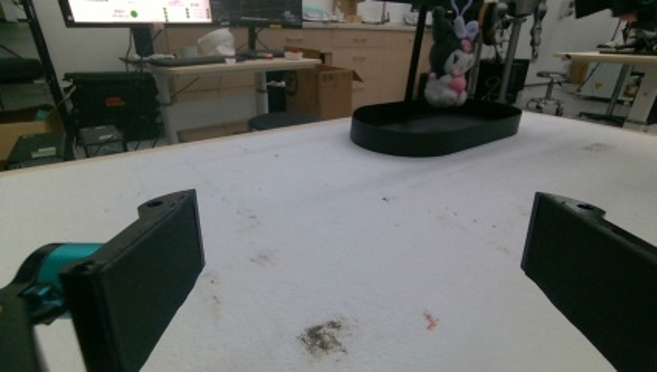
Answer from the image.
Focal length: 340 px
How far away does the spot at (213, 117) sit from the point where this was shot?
195.5 cm
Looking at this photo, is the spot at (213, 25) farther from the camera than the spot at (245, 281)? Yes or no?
yes
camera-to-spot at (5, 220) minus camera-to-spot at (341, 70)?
-209.2 cm
